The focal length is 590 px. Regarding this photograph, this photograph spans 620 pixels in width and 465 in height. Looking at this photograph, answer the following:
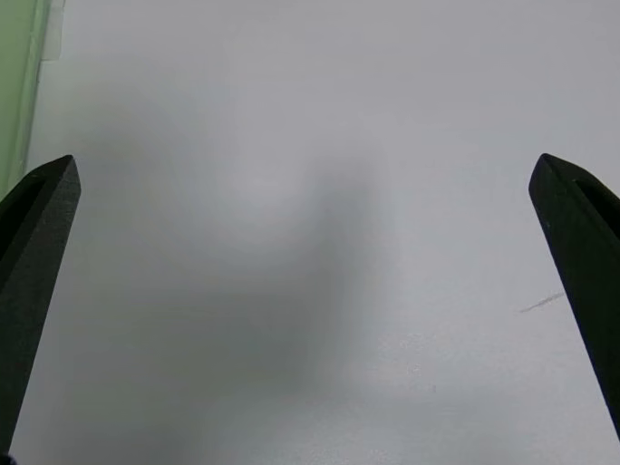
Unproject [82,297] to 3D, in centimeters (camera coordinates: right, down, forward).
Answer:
(-8.4, 2.4, 21.0)

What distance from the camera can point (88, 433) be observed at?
200 mm

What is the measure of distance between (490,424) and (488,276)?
0.053m

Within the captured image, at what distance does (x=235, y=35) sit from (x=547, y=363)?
6.92 inches

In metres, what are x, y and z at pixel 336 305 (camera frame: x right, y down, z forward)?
(0.009, 0.027, 0.221)

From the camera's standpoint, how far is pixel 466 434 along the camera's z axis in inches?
8.51

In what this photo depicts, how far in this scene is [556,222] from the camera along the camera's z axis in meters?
0.109

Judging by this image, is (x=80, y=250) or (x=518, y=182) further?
(x=518, y=182)

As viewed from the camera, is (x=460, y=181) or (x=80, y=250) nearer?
(x=80, y=250)

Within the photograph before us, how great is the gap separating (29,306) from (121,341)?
0.127 metres

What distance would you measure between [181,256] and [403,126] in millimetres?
103

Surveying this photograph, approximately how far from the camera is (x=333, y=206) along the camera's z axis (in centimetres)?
23.0

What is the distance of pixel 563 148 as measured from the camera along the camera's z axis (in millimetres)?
247

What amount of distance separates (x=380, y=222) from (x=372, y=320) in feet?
0.123

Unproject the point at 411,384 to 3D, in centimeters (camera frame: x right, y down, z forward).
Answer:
(3.6, 5.4, 21.8)

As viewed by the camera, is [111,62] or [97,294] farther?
[111,62]

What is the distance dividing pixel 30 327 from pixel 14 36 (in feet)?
0.614

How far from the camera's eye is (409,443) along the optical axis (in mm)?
213

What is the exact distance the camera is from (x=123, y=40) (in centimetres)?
23.5

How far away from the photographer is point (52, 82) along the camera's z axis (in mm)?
227

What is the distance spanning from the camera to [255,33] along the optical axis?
0.798ft
